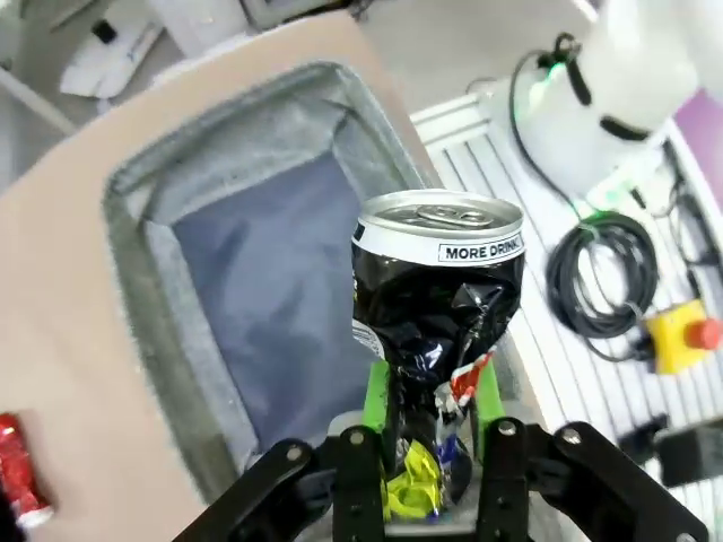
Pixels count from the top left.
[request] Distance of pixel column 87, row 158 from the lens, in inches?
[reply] 14
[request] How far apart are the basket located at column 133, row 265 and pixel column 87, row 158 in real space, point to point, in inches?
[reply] 7
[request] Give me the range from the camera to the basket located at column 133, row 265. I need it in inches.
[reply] 11
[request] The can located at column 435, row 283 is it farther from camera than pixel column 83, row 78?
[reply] no
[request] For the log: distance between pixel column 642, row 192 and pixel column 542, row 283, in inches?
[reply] 8
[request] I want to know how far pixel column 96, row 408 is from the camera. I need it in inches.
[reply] 13
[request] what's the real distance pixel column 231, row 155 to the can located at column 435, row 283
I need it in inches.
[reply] 11
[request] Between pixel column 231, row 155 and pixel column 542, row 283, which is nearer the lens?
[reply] pixel column 231, row 155
